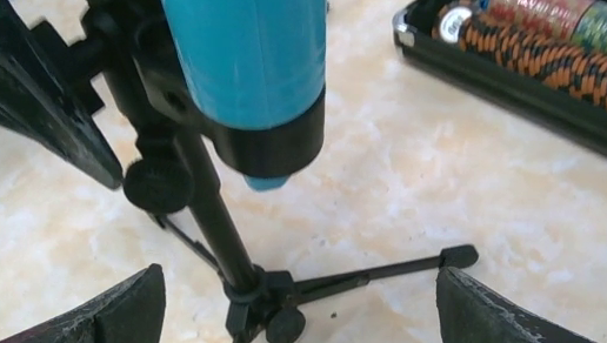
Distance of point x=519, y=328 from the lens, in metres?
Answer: 0.096 m
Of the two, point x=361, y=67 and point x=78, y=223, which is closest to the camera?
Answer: Point x=78, y=223
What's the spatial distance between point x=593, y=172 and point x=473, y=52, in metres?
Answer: 0.115 m
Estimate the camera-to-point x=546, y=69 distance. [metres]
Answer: 0.326 m
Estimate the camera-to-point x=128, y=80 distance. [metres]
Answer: 0.150 m
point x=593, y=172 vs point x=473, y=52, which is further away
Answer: Point x=473, y=52
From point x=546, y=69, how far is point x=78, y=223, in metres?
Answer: 0.334 m
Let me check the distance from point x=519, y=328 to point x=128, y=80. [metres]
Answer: 0.121 m
